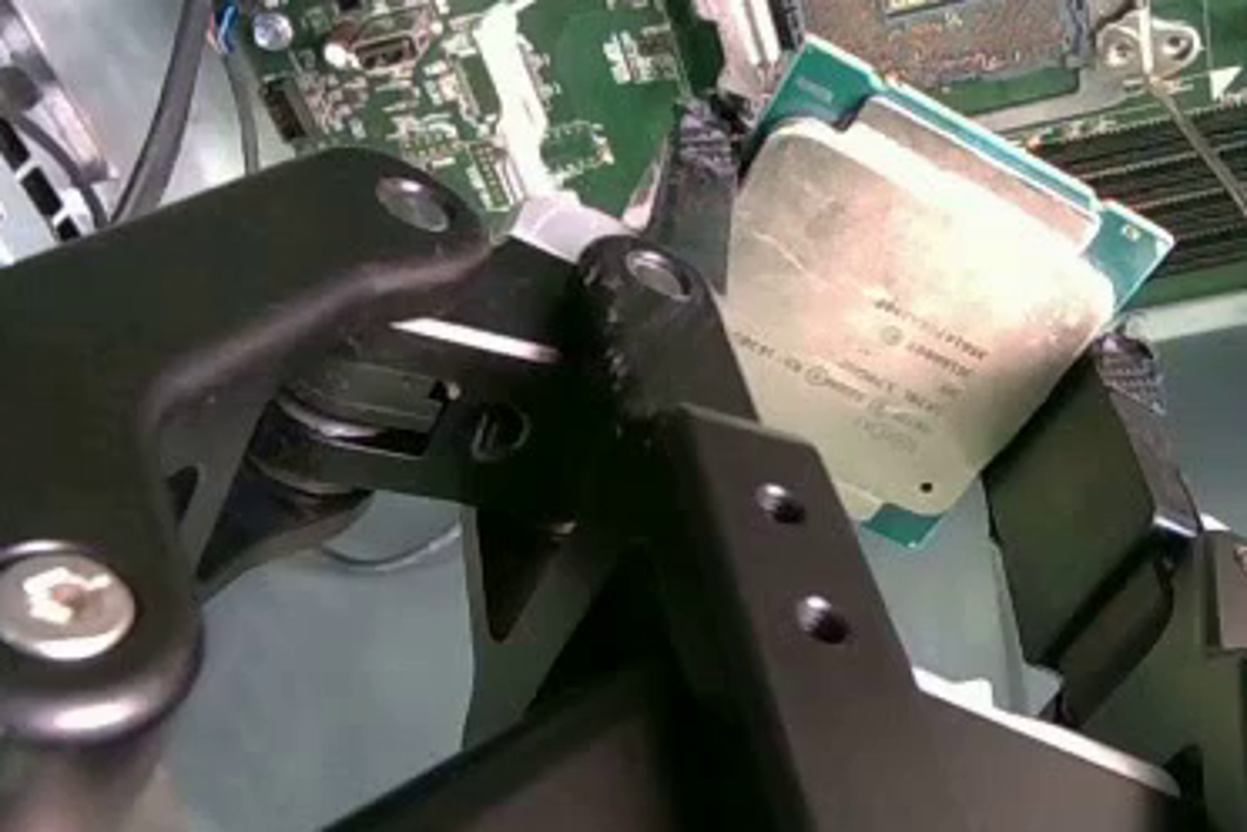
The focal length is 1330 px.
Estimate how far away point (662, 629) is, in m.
0.087
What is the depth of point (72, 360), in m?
0.076
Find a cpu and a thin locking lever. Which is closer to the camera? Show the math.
Cpu: at (913, 293), depth: about 14.3 cm
Thin locking lever: at (1228, 182), depth: about 29.1 cm
Compare the depths: 14.3 < 29.1
Answer: cpu
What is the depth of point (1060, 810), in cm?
8.6
